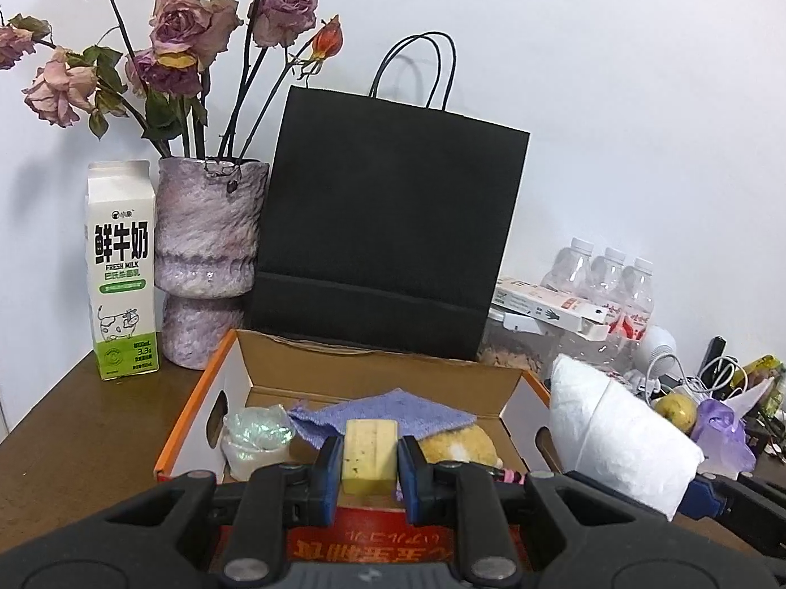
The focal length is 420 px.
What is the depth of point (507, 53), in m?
0.432
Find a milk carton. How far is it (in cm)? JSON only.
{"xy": [121, 271], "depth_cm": 36.8}
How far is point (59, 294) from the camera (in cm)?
52.3
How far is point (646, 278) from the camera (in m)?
0.527
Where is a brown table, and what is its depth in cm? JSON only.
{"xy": [61, 446], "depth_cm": 29.3}
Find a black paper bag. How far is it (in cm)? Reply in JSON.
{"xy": [390, 220], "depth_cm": 41.1}
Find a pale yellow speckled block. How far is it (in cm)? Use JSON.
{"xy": [368, 455], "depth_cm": 13.9}
